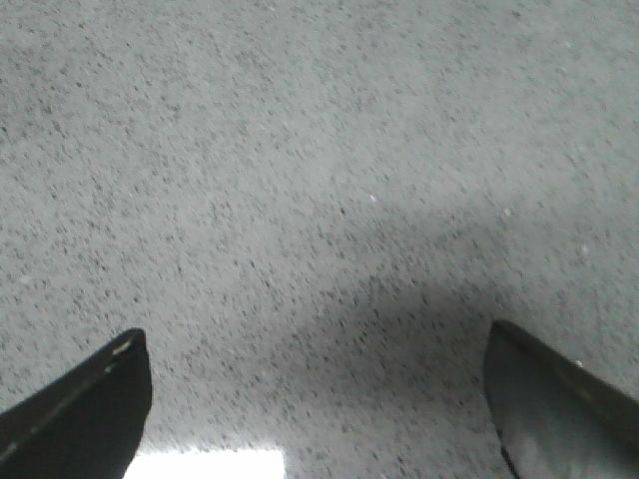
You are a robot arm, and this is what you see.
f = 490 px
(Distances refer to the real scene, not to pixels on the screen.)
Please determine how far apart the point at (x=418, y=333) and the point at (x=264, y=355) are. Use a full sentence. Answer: The direct distance between the point at (x=418, y=333) and the point at (x=264, y=355) works out to 8.3 centimeters.
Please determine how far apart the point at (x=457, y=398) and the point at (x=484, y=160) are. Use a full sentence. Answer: The direct distance between the point at (x=457, y=398) and the point at (x=484, y=160) works out to 13.7 centimeters.
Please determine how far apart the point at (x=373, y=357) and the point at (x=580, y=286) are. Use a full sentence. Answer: The direct distance between the point at (x=373, y=357) and the point at (x=580, y=286) works out to 12.1 centimeters.
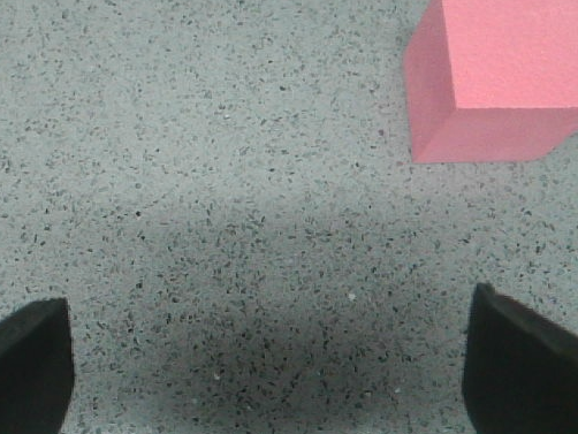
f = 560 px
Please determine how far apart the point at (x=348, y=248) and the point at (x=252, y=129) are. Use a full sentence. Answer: The direct distance between the point at (x=348, y=248) and the point at (x=252, y=129) works out to 7.3 centimeters.
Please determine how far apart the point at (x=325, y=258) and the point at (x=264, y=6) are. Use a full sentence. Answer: The direct distance between the point at (x=325, y=258) and the point at (x=264, y=6) works out to 13.5 centimeters.
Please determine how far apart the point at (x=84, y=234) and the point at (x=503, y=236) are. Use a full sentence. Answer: The direct distance between the point at (x=84, y=234) and the point at (x=503, y=236) works out to 19.1 centimeters.
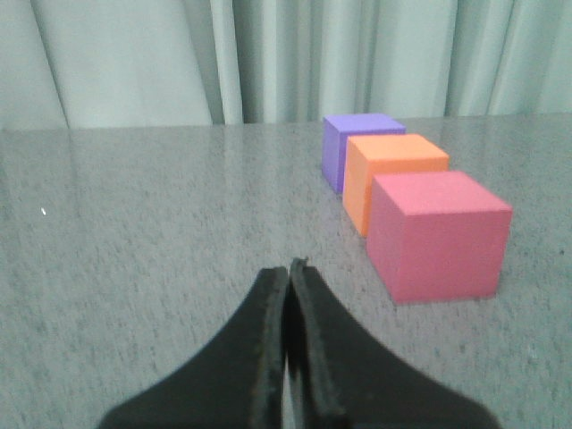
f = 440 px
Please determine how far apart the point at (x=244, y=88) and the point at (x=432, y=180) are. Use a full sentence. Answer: The direct distance between the point at (x=244, y=88) and the point at (x=432, y=180) works out to 41.8 centimeters.
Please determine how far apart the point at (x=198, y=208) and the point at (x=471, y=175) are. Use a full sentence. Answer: The direct distance between the point at (x=198, y=208) and the point at (x=471, y=175) works out to 27.0 centimeters.
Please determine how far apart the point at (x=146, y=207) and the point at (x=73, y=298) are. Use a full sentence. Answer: The direct distance between the point at (x=146, y=207) and the point at (x=73, y=298) works out to 12.6 centimeters.
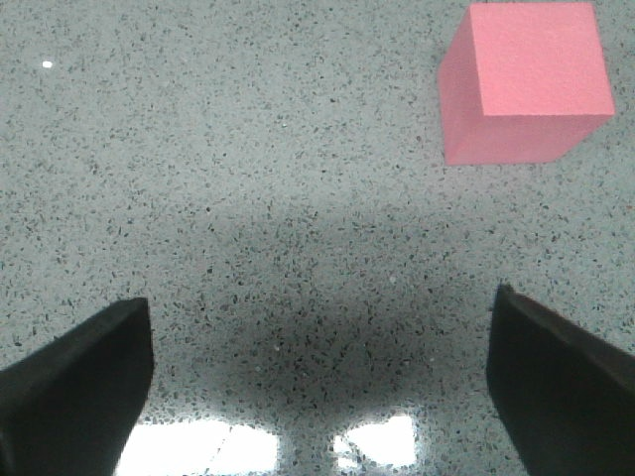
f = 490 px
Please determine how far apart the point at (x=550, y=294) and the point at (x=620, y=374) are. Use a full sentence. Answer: The direct distance between the point at (x=550, y=294) and the point at (x=620, y=374) works out to 19.9 centimeters.
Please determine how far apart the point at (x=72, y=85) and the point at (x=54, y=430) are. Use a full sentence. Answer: The direct distance between the point at (x=72, y=85) and the point at (x=54, y=430) works out to 25.3 centimeters.
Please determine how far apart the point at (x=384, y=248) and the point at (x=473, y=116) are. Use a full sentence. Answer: The direct distance between the point at (x=384, y=248) and the point at (x=473, y=116) works out to 7.9 centimeters.
